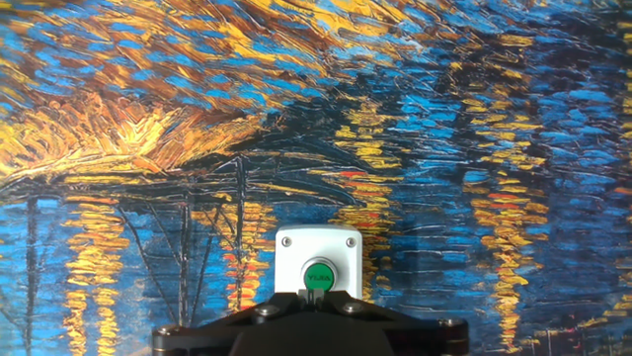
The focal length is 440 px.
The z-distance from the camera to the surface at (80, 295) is 41.4 cm.
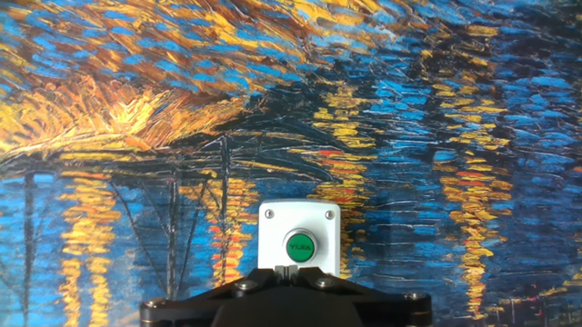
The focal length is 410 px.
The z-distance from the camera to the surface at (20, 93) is 41.1 cm.
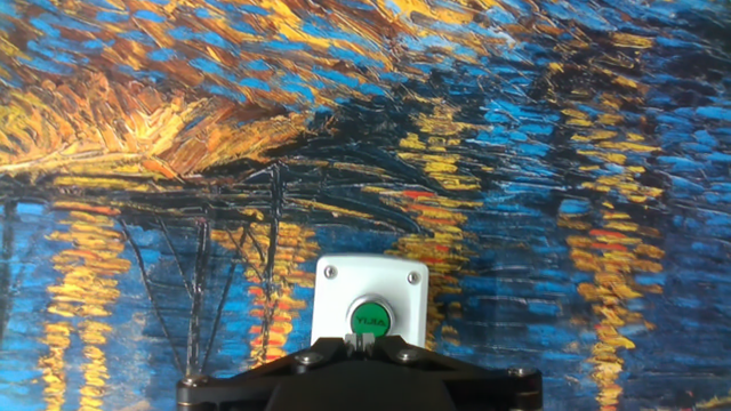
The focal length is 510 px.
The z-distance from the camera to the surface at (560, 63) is 39.2 cm.
